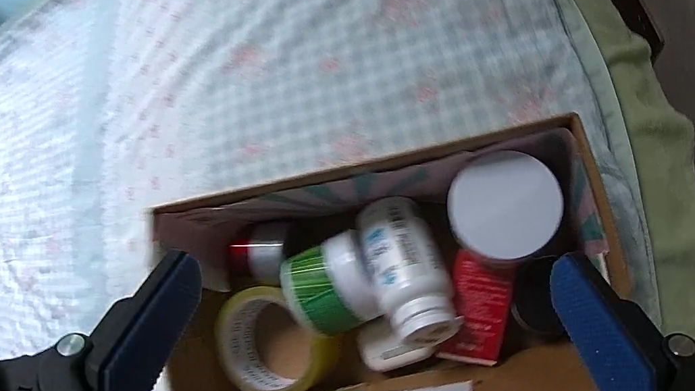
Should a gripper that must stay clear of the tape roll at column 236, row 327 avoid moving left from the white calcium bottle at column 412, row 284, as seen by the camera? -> yes
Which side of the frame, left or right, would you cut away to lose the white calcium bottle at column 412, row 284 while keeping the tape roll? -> right
